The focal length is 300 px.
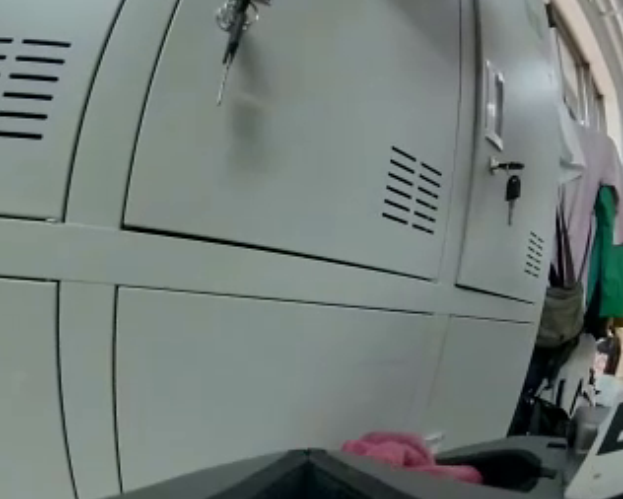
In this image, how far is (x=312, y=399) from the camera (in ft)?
0.68

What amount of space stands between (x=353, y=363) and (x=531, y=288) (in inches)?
14.11

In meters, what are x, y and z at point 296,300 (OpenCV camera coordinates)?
(-0.010, 0.034, 0.198)

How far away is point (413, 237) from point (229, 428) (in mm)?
211

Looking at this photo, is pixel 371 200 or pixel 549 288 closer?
pixel 371 200

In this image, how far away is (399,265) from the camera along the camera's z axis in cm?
24.6

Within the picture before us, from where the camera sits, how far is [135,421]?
0.14m

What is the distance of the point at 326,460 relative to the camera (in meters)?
0.09

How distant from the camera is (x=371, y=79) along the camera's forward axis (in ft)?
0.75

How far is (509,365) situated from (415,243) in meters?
0.31

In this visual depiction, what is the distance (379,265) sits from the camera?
0.771ft

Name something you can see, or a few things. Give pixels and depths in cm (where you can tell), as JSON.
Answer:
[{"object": "key", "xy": [233, 6]}, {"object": "grey locker doors", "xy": [257, 105], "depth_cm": 18.2}]

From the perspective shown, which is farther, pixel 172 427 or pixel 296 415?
pixel 296 415

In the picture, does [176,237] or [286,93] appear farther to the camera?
[286,93]

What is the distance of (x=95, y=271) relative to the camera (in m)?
0.14

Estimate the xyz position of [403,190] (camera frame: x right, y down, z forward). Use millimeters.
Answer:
(76, -50, 247)

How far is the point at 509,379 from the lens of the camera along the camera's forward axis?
39.6 cm

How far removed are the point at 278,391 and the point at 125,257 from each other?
0.437ft
